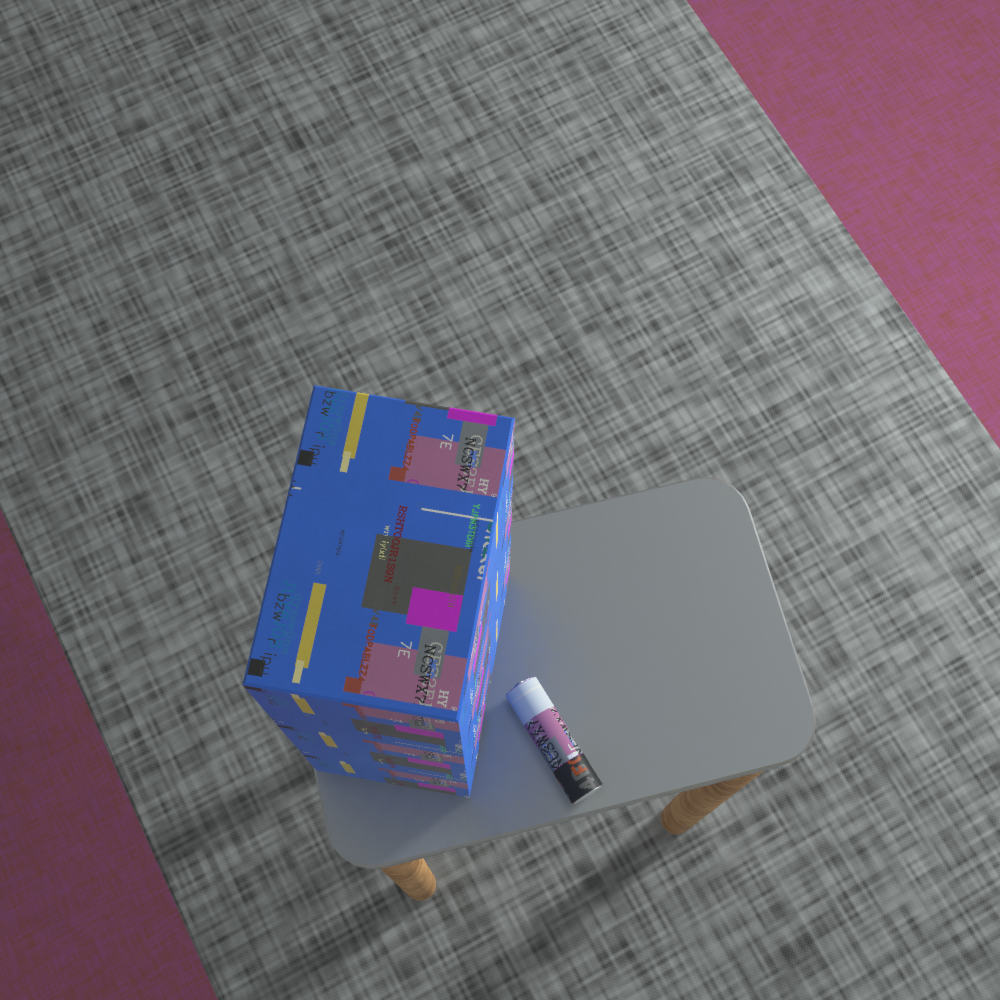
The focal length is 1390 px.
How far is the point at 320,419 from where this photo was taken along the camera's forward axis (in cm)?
41.4

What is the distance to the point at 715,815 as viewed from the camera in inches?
33.50

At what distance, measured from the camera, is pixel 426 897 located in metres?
0.821

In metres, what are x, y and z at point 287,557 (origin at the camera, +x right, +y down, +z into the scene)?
(-0.061, 0.017, 0.400)

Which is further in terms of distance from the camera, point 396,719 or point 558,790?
point 558,790

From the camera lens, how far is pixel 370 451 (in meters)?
0.411

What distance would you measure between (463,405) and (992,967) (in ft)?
1.570

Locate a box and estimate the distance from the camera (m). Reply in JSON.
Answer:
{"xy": [388, 589], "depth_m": 0.397}

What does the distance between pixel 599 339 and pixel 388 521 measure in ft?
1.877

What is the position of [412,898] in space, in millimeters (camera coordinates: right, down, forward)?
(-52, 239, 833)

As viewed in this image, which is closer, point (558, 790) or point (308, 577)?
point (308, 577)

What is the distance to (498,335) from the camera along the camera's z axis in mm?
956

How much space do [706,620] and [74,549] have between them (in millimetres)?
493

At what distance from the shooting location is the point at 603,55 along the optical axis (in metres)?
1.030

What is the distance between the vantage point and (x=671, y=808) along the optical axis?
799mm

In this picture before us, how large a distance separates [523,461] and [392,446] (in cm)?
51.7

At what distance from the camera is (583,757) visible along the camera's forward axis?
0.541 m

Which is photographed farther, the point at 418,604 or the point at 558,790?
the point at 558,790
